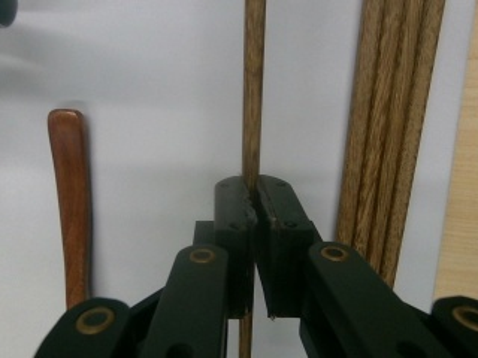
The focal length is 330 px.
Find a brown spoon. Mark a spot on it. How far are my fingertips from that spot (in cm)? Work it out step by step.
Where the fingertips would meet: pixel (246, 204), depth ≈ 11.2 cm
Brown spoon: pixel (66, 121), depth ≈ 13.3 cm
Ahead = object depth - fingertip depth = 13.3 - 11.2 = 2.1 cm
Right of the fingertips ≈ -7.2 cm
Down from the fingertips ≈ -3.3 cm
Total distance = sqrt(ahead^2 + right^2 + down^2) = sqrt(2.1^2 + (-7.2)^2 + (-3.3)^2) = 8.2 cm
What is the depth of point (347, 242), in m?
0.135
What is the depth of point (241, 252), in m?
0.079
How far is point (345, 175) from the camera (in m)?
0.131
